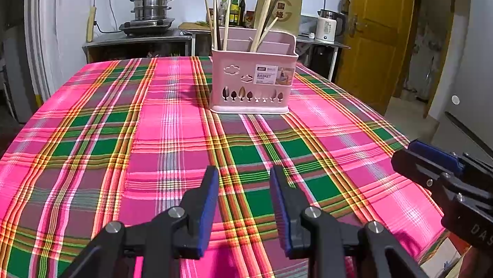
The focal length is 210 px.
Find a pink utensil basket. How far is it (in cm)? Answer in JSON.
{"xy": [249, 82], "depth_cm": 35.6}
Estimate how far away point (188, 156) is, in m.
0.266
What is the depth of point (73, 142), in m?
0.248
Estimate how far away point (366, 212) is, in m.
0.199
